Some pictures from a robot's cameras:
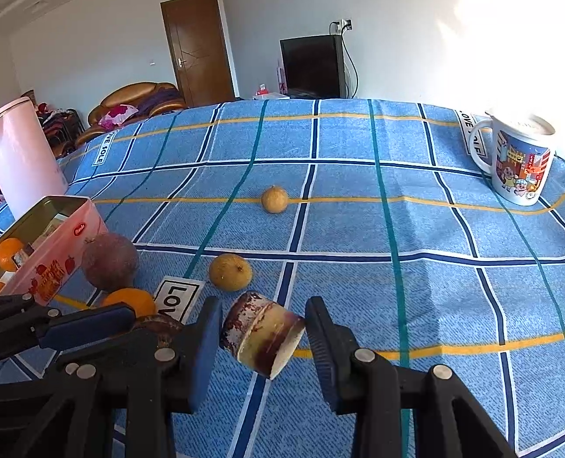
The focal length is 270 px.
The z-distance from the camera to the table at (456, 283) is 163 mm.
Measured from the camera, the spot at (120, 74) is 2961 mm away.
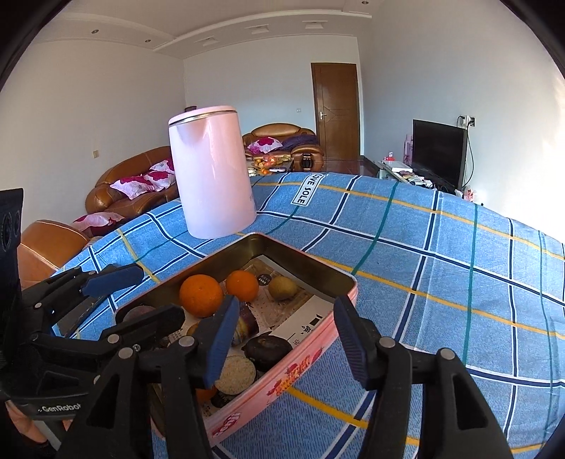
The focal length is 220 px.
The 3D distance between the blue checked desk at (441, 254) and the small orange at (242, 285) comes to 266 mm.
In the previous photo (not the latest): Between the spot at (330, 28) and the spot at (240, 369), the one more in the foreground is the spot at (240, 369).
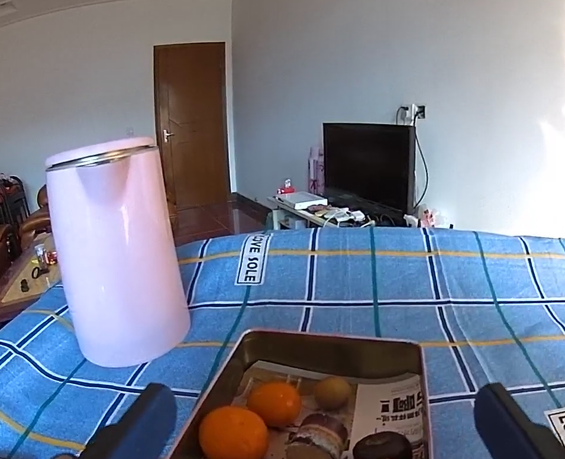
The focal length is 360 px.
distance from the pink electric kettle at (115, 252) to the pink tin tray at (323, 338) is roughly 199 mm
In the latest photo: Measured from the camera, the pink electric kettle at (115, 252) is 306 mm away.
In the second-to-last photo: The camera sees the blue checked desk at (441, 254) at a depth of 246 mm.
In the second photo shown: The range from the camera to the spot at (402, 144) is 2181 mm.
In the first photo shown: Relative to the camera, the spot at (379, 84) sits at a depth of 1265 mm.
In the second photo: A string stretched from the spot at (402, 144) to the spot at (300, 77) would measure 2398 mm.
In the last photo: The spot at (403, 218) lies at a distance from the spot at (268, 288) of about 1349 mm.
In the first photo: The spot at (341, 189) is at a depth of 270 mm.
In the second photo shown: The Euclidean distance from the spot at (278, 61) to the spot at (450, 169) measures 3628 mm.
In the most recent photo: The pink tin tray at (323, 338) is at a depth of 282 mm.
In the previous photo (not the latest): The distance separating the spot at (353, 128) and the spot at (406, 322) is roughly 4370 mm.
